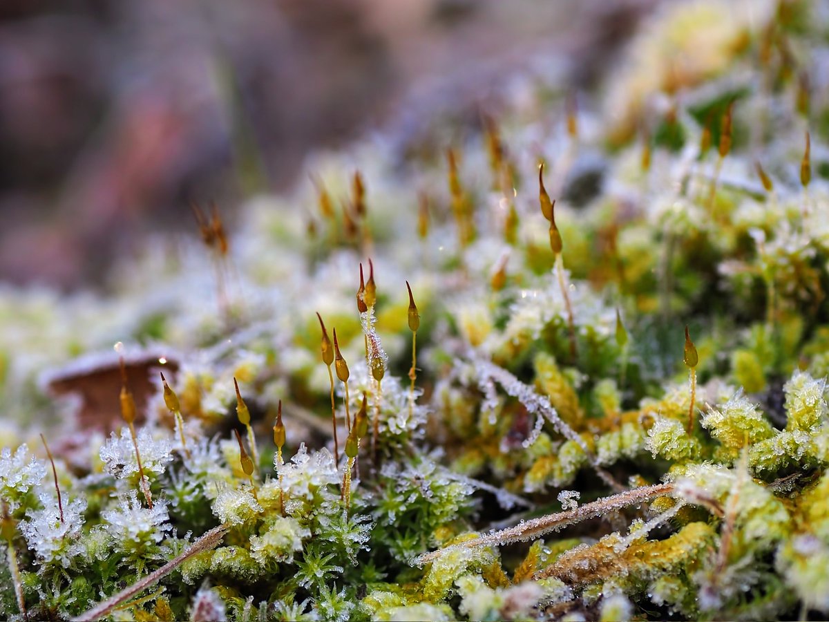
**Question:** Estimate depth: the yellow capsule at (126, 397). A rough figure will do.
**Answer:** 5 cm.

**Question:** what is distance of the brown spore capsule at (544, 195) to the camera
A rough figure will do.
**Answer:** 5 cm.

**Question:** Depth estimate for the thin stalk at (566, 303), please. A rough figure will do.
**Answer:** 6 cm.

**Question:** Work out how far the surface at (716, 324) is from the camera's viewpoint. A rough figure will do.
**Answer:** 6 cm.

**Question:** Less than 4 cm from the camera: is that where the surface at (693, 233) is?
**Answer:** No.

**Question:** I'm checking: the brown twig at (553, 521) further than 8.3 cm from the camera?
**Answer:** No.

